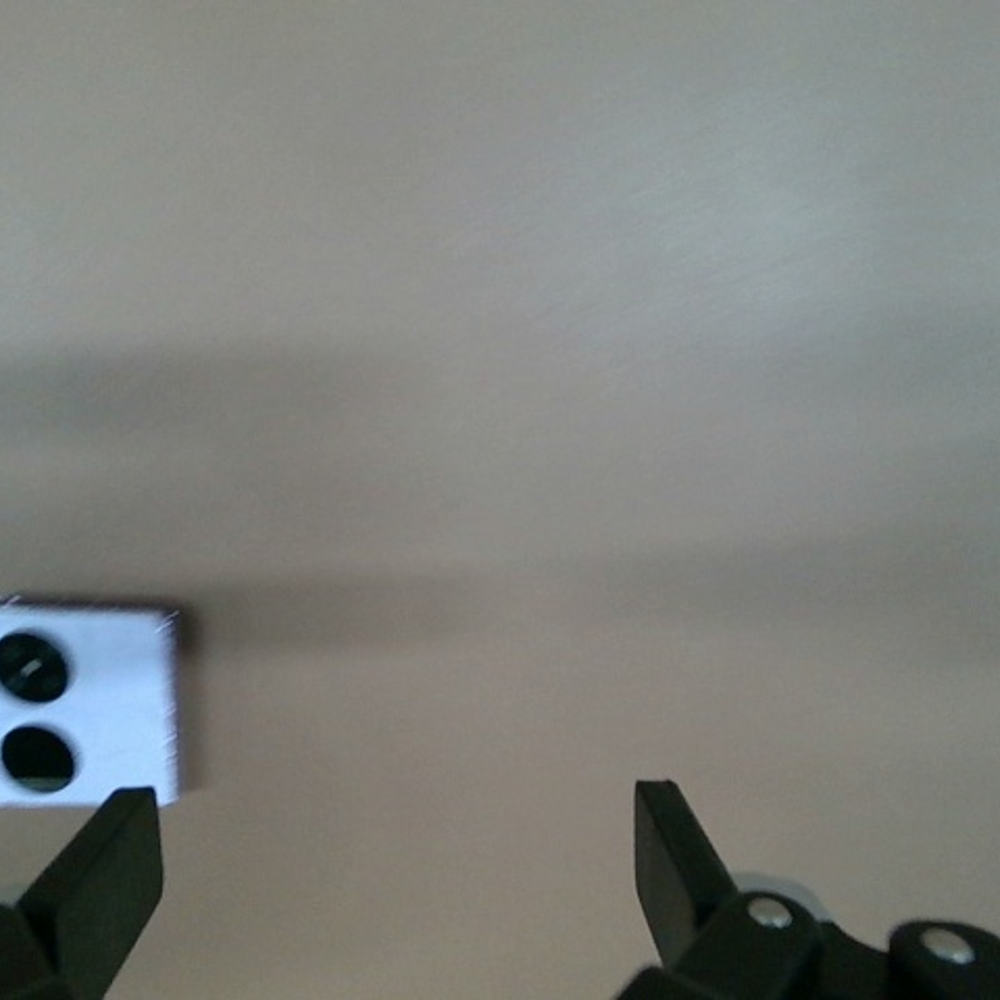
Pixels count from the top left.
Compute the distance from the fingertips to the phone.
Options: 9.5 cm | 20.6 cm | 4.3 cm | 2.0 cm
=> 20.6 cm
